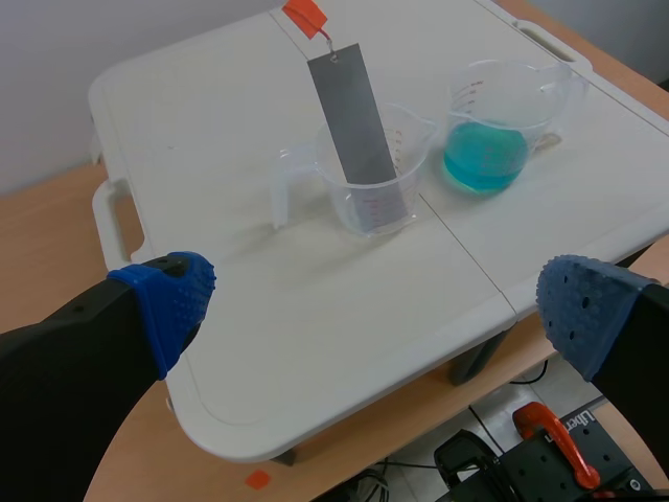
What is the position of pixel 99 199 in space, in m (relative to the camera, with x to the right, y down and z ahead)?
(-0.264, -0.066, 0.452)

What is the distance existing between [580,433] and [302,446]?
0.33 meters

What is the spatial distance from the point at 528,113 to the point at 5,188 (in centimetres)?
88.3

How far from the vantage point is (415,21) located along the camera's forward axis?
1.840ft

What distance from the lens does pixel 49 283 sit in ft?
2.15

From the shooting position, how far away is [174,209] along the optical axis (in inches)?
16.58

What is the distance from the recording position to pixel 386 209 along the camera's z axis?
35.0cm

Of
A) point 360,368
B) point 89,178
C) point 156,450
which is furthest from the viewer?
point 89,178

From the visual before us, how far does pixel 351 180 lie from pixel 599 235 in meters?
0.23

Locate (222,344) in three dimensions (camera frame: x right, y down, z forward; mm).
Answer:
(-96, 71, 340)

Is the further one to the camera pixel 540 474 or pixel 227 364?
pixel 540 474

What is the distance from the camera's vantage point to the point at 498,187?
395mm

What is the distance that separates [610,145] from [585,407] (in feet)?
1.01

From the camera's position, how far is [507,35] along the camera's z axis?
53.0 cm

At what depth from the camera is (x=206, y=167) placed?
1.479ft

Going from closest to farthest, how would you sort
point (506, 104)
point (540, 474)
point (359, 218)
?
point (359, 218)
point (506, 104)
point (540, 474)

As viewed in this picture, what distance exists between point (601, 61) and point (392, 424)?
0.80 m

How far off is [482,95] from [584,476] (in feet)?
1.35

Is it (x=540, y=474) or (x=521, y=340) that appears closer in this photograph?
(x=540, y=474)

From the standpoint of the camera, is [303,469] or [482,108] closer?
[482,108]

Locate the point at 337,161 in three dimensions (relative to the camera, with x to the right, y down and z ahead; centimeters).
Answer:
(-0.1, -8.7, 36.5)

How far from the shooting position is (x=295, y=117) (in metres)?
0.48

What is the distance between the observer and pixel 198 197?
1.404 ft
